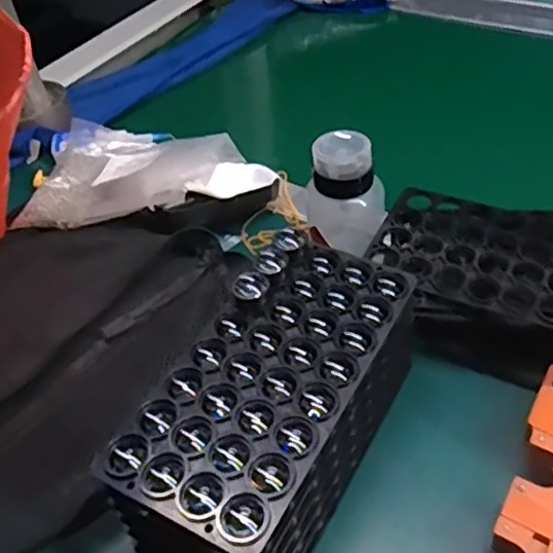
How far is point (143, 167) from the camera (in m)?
0.594
